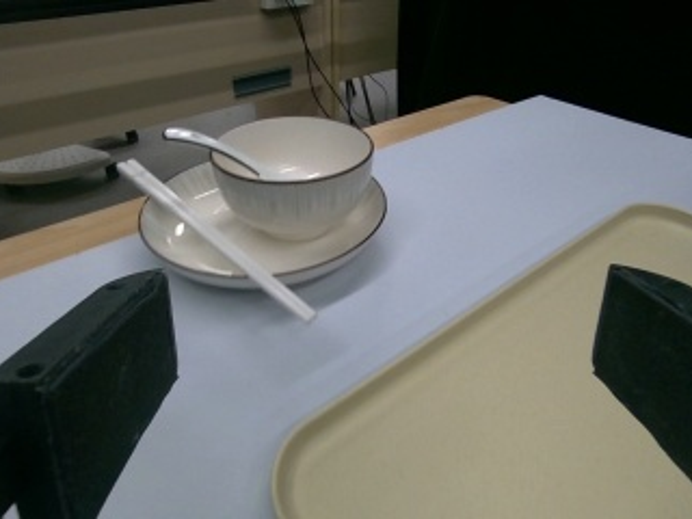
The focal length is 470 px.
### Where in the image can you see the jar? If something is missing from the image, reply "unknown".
unknown

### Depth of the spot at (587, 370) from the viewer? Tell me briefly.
0.258 m.

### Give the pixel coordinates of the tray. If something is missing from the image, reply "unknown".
(528, 390)

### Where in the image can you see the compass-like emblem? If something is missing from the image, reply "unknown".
unknown

